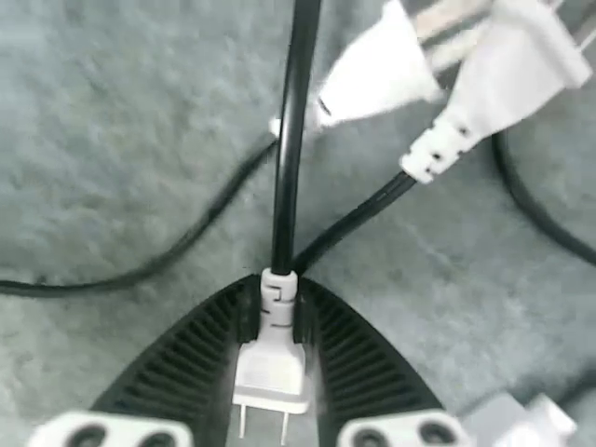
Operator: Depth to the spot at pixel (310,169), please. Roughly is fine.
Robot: 0.13 m
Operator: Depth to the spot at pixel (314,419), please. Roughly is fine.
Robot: 0.15 m
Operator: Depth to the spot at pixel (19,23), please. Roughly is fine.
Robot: 0.13 m
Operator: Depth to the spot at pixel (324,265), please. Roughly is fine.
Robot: 0.14 m
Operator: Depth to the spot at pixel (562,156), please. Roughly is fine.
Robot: 0.12 m
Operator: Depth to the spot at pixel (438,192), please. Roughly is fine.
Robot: 0.12 m
